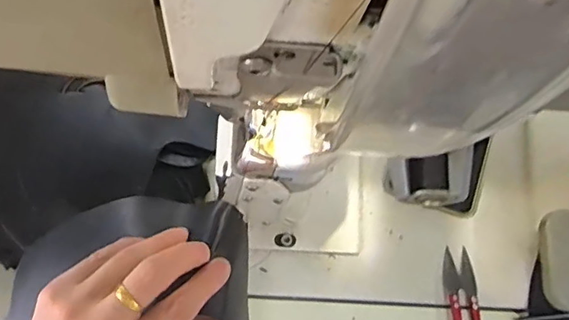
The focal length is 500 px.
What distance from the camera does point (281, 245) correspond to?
43.1 cm

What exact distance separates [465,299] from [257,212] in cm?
18.8

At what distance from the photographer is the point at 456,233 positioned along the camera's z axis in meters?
0.464

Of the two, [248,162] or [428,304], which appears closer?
[248,162]

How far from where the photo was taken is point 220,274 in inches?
11.23

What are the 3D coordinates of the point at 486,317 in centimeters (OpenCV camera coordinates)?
(16.9, 13.4, 44.3)

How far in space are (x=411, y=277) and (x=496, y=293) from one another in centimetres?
7.1

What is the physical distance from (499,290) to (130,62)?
40.7cm

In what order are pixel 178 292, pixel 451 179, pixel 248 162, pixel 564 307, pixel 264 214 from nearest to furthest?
pixel 451 179 → pixel 178 292 → pixel 248 162 → pixel 564 307 → pixel 264 214

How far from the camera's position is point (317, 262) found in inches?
17.24

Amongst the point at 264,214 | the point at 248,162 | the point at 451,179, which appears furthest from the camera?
the point at 264,214

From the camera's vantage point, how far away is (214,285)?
280 mm

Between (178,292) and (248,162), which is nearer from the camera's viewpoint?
(178,292)

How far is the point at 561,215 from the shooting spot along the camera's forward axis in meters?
0.386

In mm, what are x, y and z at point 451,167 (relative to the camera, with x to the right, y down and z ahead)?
(43, 3, 142)

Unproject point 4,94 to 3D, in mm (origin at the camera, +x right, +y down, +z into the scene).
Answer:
(-220, -52, 374)

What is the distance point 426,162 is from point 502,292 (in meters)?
0.355

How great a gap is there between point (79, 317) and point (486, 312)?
346mm

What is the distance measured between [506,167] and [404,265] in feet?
0.409

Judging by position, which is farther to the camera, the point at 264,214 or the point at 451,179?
the point at 264,214

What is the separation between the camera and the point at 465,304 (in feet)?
1.432

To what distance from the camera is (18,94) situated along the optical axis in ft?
1.233

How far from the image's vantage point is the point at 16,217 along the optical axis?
36.9 cm
